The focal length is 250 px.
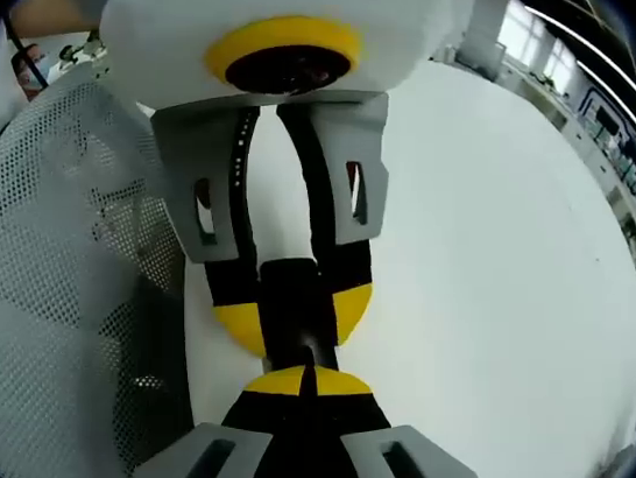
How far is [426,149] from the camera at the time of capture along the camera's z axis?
0.27 meters

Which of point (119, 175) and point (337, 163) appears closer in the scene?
point (337, 163)

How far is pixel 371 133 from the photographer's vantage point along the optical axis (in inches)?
3.61

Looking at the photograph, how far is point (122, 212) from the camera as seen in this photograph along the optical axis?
15.3 centimetres

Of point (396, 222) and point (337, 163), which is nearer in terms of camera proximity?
point (337, 163)

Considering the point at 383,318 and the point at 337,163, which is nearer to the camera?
the point at 337,163

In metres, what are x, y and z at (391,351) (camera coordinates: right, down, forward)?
(0.051, 0.075, 0.148)

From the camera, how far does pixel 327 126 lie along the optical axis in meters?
0.09

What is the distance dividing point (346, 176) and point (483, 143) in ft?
1.15

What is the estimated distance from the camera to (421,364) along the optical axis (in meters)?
0.14

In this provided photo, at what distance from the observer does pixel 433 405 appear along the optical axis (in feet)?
0.42

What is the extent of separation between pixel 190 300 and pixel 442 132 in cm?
36.1

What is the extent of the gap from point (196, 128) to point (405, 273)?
0.17 meters

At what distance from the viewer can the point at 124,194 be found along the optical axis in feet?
0.51

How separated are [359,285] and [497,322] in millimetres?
150

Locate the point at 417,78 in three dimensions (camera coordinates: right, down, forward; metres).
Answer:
(0.216, -0.342, 0.413)

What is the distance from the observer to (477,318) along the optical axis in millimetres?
163

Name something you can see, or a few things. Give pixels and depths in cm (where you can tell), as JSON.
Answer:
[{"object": "mesh chair", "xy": [48, 287]}, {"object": "remote", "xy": [297, 306], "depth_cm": 14.8}]
